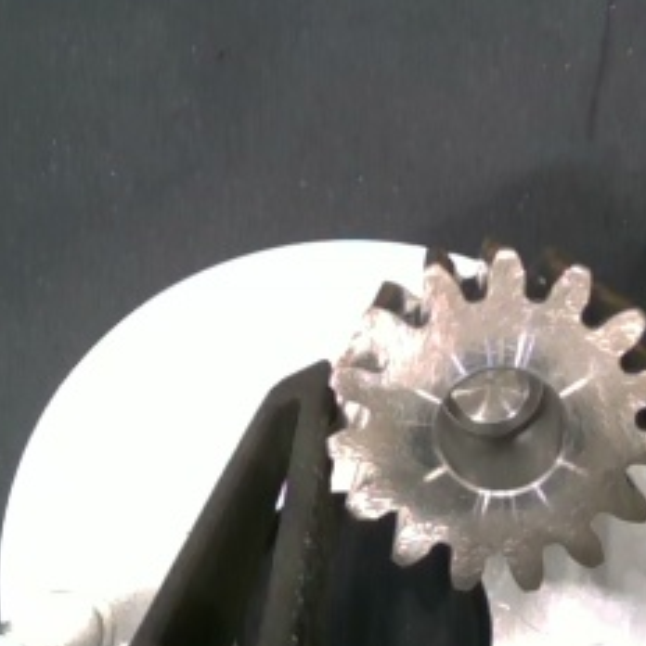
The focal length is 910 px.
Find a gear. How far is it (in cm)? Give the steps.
Pixel: (494, 441)
Opposite edges: (502, 251), (502, 558)
Apparent span = 558 - 251 = 307 px
True span: about 3.7 cm
Depth = focal length * true span / apparent span = 910 * 3.7 / 307 = 11.0 cm
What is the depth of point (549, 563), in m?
0.16
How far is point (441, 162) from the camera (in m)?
0.16
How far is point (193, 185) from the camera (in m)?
0.16
